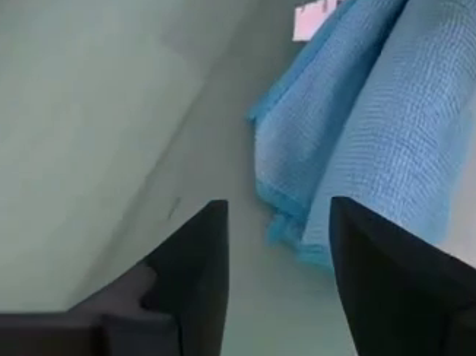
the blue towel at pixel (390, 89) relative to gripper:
0.040m right, 0.018m up and 0.050m forward
